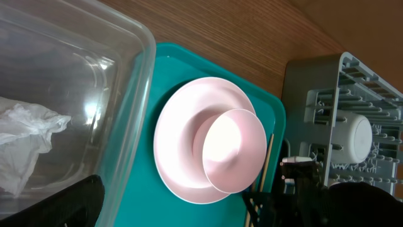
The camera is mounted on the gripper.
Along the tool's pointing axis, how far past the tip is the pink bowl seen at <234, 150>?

21.5 centimeters.

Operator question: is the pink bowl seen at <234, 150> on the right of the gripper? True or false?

True.

